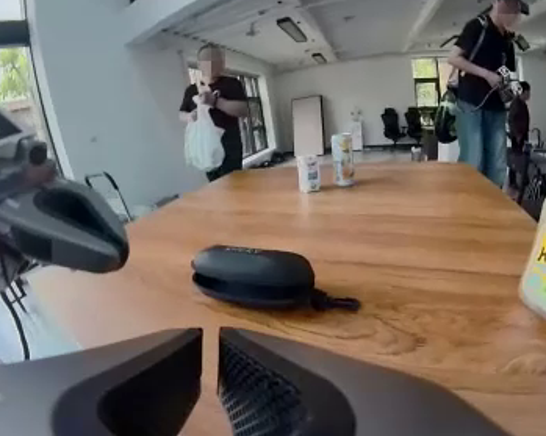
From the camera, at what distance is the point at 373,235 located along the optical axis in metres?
0.403

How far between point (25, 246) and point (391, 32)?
5654 millimetres

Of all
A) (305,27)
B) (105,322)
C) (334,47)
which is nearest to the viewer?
(105,322)

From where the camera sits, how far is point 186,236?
1.579ft

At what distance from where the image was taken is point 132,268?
378 millimetres

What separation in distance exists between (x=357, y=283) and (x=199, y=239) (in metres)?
0.305

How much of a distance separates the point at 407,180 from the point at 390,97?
595.8cm

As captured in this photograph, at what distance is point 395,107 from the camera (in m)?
5.364

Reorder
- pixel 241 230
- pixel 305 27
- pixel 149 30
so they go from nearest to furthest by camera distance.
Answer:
pixel 241 230 < pixel 149 30 < pixel 305 27

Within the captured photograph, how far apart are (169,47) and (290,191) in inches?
138.67

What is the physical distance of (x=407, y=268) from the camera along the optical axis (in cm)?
31.4

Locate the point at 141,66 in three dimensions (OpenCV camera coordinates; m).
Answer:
(-1.594, -2.001, 2.403)

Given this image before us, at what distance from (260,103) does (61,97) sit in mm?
4705

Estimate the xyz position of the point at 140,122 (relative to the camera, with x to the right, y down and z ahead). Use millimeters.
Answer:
(-1623, -1229, 2521)

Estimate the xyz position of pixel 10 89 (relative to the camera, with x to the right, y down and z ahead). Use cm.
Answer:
(-283.5, -150.6, 139.7)

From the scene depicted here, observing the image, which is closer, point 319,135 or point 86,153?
point 86,153

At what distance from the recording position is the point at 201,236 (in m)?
0.473

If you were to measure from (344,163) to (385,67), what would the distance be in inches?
239.68

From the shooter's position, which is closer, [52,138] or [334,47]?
[52,138]

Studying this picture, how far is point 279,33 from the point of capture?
3.572 metres

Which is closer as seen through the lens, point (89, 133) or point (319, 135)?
point (89, 133)

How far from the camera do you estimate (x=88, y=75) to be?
1.817m

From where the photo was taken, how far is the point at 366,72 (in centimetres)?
520.6
